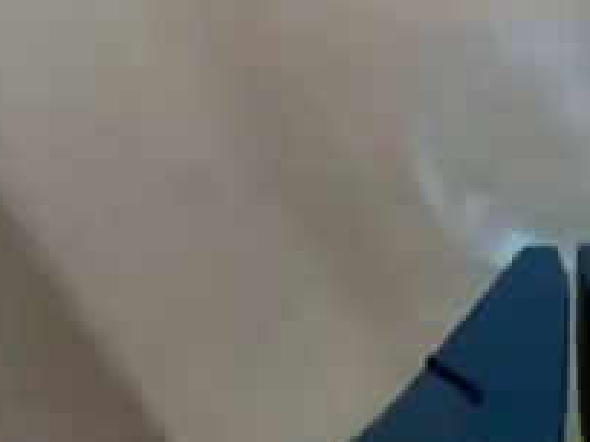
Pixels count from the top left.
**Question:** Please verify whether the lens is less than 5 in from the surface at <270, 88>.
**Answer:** No.

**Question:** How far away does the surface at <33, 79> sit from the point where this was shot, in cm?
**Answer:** The surface at <33, 79> sits 19 cm from the camera.

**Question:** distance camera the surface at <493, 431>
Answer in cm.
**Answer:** Seen from the camera, the surface at <493, 431> lies at a depth of 6 cm.

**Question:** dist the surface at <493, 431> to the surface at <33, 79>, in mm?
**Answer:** The direct distance between the surface at <493, 431> and the surface at <33, 79> works out to 146 mm.

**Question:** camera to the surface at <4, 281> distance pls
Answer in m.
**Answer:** Measured from the camera, the surface at <4, 281> is 0.23 m away.

